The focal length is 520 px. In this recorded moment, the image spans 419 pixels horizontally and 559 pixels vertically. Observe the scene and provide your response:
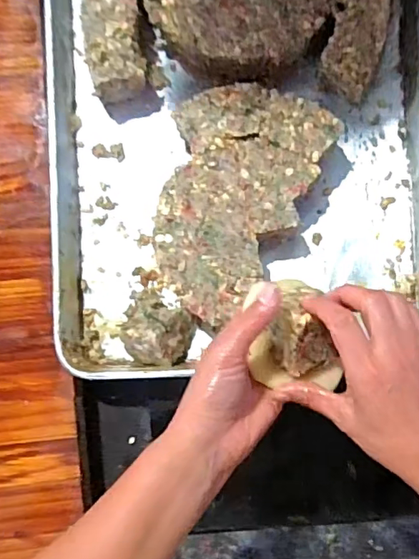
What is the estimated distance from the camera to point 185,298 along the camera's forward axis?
0.546 meters

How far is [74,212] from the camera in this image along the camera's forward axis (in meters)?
0.612

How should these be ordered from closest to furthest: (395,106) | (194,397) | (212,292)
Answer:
(194,397)
(212,292)
(395,106)

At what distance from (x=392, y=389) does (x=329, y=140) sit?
12.39 inches

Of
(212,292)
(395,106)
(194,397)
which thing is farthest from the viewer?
(395,106)

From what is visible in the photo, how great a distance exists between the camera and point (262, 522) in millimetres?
570

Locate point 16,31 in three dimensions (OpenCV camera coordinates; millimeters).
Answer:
(-195, -254, 635)

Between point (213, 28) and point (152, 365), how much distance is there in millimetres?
359

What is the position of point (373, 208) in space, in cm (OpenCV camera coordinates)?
(19.2, -8.0, 59.5)

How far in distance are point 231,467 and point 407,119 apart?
452 millimetres

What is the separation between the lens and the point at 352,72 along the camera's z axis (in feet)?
1.874

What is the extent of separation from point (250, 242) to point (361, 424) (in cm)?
25.5

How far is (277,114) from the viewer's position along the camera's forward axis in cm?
56.5

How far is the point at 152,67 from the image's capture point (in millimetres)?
641

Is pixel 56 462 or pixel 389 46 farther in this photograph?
pixel 389 46

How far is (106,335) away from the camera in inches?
23.66

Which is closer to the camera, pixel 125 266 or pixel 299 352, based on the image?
pixel 299 352

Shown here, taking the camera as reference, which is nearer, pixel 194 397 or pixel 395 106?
pixel 194 397

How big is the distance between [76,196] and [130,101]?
122mm

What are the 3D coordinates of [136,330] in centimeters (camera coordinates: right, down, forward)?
(-7.0, 5.6, 55.2)

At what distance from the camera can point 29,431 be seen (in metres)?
0.560

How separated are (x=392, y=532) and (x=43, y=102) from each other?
60.7cm

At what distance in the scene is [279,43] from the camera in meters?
0.588
